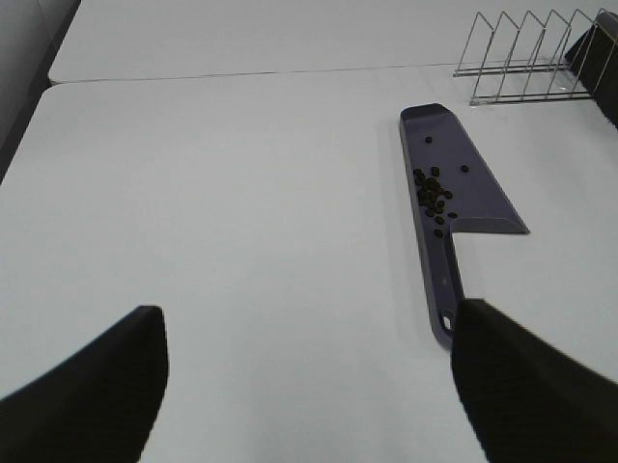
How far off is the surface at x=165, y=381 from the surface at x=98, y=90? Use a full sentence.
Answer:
distance from the surface at x=98, y=90 to the surface at x=165, y=381 is roughly 60.2 cm
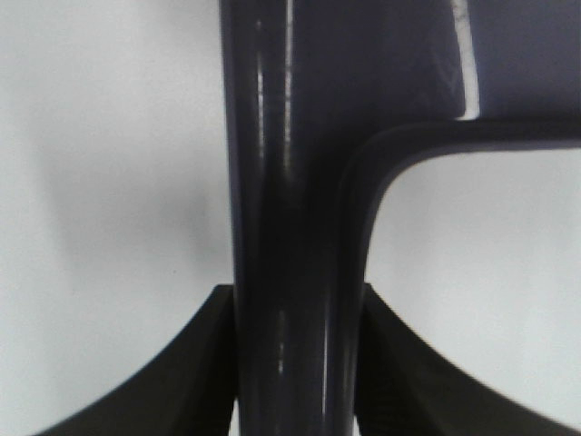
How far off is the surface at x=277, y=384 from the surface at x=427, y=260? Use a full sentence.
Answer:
distance from the surface at x=427, y=260 to the surface at x=277, y=384 is roughly 6.5 cm
